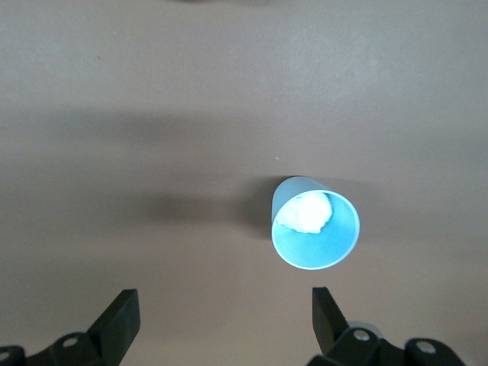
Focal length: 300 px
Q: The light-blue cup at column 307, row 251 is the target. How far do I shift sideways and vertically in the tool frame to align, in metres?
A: Right 0.073 m, down 0.021 m.
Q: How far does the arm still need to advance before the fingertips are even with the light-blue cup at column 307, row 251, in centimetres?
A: Approximately 12.4 cm.
